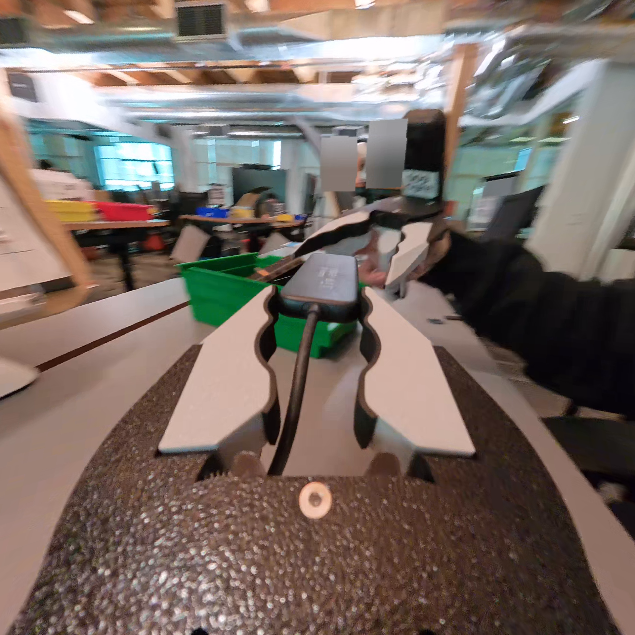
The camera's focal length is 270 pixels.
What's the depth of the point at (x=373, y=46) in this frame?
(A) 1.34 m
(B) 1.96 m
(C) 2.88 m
C
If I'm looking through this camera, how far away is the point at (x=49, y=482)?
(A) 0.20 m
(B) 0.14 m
A
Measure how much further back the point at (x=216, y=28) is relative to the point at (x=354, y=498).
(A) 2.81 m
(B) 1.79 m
A
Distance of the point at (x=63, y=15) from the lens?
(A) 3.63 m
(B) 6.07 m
A
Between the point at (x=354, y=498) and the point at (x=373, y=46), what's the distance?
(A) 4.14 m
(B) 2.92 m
A
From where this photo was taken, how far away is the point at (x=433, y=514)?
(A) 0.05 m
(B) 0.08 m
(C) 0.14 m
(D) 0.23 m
A
